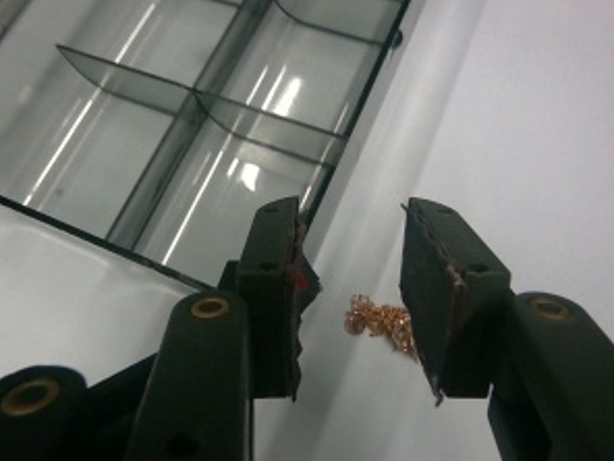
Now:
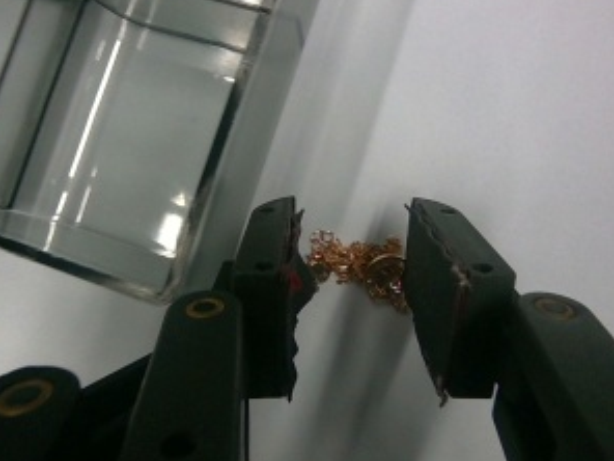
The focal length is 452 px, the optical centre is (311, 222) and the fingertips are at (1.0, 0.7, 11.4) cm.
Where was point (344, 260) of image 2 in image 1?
[376, 316]
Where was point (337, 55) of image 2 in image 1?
[378, 169]
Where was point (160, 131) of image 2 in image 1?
[244, 215]
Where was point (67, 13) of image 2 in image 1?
[192, 126]
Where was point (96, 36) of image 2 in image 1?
[206, 143]
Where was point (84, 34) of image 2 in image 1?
[198, 141]
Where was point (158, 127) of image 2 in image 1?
[243, 212]
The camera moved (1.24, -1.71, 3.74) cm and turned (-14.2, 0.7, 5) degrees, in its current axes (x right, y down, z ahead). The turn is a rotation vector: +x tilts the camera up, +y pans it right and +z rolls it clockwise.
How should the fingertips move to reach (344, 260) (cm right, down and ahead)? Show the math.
Same point in image 1: (376, 316)
Lens distortion: small
Corrected for the turn = (376, 316) rotated by (14.2, -0.7, -5) degrees = (372, 197)
Disparity in y = 197 - 260 = -63 px
Pixels from centre = 197 - 222 = -25 px
Depth = (focal length * move down - pixels from centre * move ahead) / disparity = (452 * (-1.71) - (-25) * 3.74) / (-63) = (-772.92 - (-93.5)) / (-63) = -679.42 / (-63) = 10.8 cm
Right of the camera = (x - centre x) * depth / focal length = (344 - 311) * 10.8 / 452 = 0.8 cm
Down from the camera = (y - centre y) * depth / focal length = (260 - 222) * 10.8 / 452 = 0.9 cm
Offset = (right, down, depth) - fingertips = (0.8, 0.9, 10.8) - (1.0, 0.7, 11.4) = (-0.2, 0.2, -0.6) cm
Would the fingertips close on that exact spot? yes
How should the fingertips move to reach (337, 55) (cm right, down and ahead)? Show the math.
Same point in image 1: (378, 169)
Lens distortion: small
Corrected for the turn = (378, 169) rotated by (14.2, -0.7, -5) degrees = (366, 44)
Disparity in x = 366 - 337 = 29 px
Pixels from centre = 366 - 311 = 55 px
Depth = (focal length * move right - pixels from centre * move ahead) / disparity = (452 * 1.24 - 55 * 3.74) / 29 = (560.48 - 205.7) / 29 = 354.78 / 29 = 12.2 cm
Right of the camera = (x - centre x) * depth / focal length = (337 - 311) * 12.2 / 452 = 0.7 cm
Down from the camera = (y - centre y) * depth / focal length = (55 - 222) * 12.2 / 452 = -4.5 cm
Offset = (right, down, depth) - fingertips = (0.7, -4.5, 12.2) - (1.0, 0.7, 11.4) = (-0.3, -5.2, 0.8) cm
Would the fingertips close on that exact spot? no
